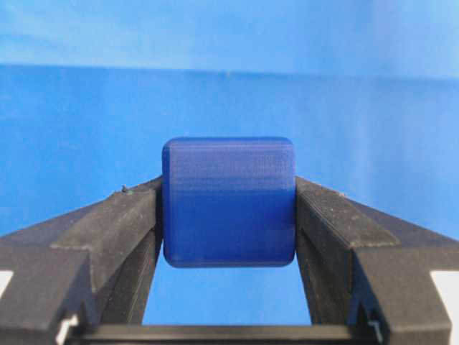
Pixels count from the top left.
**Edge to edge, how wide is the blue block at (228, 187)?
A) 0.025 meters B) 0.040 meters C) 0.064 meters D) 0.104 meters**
B)

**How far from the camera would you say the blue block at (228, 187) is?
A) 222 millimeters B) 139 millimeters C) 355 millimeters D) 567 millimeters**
B)

